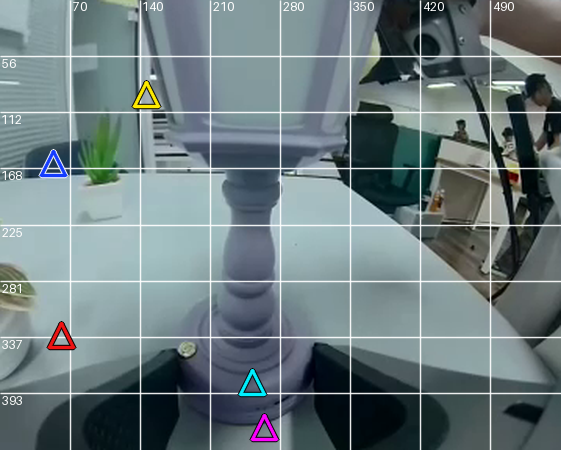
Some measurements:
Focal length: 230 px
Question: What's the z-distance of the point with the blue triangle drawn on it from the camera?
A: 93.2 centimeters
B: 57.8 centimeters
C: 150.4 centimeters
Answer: B: 57.8 centimeters

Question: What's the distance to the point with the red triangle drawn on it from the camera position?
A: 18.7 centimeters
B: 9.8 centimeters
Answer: B: 9.8 centimeters

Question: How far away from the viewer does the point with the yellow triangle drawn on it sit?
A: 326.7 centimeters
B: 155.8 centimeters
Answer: B: 155.8 centimeters

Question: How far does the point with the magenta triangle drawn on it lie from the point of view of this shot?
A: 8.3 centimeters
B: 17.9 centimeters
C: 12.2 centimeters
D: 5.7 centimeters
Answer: A: 8.3 centimeters

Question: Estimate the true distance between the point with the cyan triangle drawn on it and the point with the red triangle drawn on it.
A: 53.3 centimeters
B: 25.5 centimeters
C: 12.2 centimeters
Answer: C: 12.2 centimeters

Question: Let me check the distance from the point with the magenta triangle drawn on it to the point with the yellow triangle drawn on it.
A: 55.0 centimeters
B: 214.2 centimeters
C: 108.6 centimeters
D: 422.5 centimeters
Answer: B: 214.2 centimeters

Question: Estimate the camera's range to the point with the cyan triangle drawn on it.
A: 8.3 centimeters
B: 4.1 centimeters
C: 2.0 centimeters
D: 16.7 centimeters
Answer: A: 8.3 centimeters

